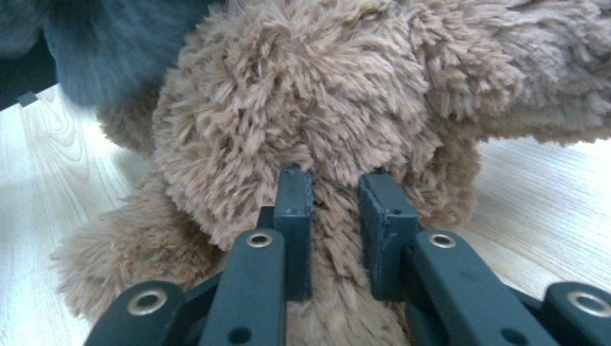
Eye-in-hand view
- Estimate the distance that separates the surface at <463, 98> and the surface at <386, 253>. In inches, please.
= 2.1
- I wonder if the surface at <464, 191> is further away from the camera than the surface at <386, 253>. Yes or no?
= yes
- Tell me the distance from the viewpoint to the surface at <62, 191>. In inches, please.
= 10.1
- Need depth of the surface at <420, 276> from the camera. In inches, please.
= 2.6
- How far are the surface at <569, 214> and the surface at <464, 191> from each other? In inches, please.
= 2.7
- depth from camera for the surface at <326, 61>
In inches, please.
= 3.7
